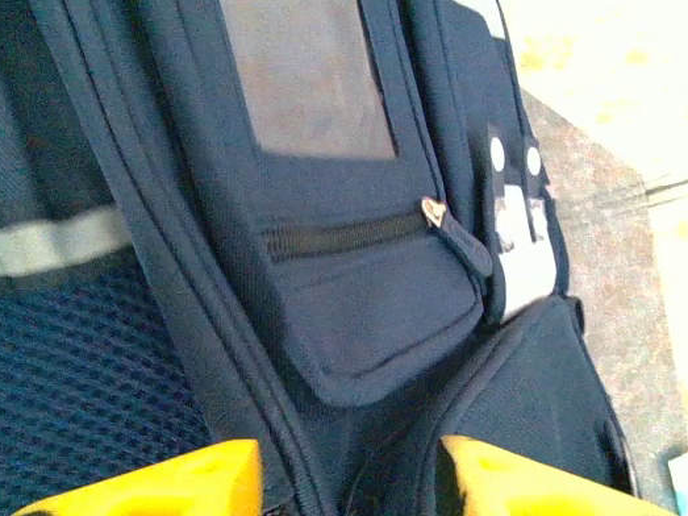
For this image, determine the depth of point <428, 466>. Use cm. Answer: 14.8
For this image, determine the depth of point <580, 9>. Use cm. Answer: 41.5
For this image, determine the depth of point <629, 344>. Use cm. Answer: 52.6
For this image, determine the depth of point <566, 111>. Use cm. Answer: 53.9
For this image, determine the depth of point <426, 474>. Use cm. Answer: 14.7
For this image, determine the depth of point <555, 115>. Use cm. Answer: 53.1
